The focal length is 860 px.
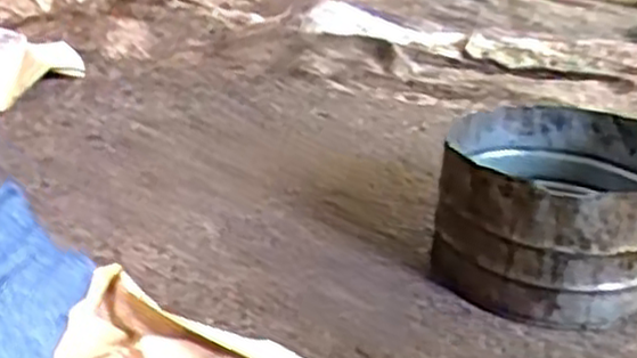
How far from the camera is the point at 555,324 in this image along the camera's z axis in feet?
2.795

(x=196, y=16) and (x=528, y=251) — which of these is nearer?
(x=528, y=251)

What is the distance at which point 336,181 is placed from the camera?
3.750ft

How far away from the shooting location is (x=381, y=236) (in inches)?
39.86

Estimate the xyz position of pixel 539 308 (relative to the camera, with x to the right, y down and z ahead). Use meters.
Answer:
(0.219, 0.128, 0.851)

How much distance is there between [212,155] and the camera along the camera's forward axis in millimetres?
1247

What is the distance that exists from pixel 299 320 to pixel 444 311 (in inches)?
5.96

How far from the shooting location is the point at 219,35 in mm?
2673

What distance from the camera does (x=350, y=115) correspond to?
4.702 ft

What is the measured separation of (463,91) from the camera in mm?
2050

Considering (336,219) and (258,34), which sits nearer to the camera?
(336,219)

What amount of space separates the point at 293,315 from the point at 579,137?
1.343 feet

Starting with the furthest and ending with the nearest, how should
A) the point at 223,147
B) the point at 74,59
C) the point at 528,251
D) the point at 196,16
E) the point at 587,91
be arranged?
1. the point at 196,16
2. the point at 587,91
3. the point at 74,59
4. the point at 223,147
5. the point at 528,251

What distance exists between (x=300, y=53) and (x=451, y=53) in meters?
0.406

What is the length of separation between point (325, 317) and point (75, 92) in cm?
79.0

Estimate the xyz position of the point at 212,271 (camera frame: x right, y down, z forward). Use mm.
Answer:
(-115, 101, 930)

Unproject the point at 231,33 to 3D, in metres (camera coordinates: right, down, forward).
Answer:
(-0.267, -0.448, 2.635)

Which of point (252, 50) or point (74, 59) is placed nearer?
point (74, 59)

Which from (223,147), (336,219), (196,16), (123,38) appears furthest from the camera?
(196,16)

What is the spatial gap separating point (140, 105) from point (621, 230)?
2.901 ft

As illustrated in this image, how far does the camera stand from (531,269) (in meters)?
0.834

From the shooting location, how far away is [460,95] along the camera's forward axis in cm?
203.7

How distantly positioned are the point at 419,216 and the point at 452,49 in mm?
1236
